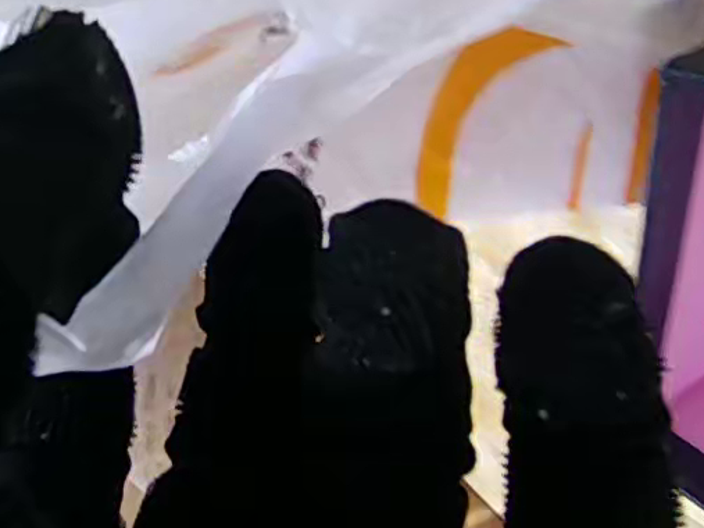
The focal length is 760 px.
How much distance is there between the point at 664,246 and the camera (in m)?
0.22

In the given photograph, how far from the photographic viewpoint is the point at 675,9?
0.23 metres

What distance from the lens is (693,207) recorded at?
0.22 metres

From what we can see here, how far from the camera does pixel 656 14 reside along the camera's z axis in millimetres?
227

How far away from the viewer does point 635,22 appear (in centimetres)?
22.3

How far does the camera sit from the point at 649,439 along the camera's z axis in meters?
0.11
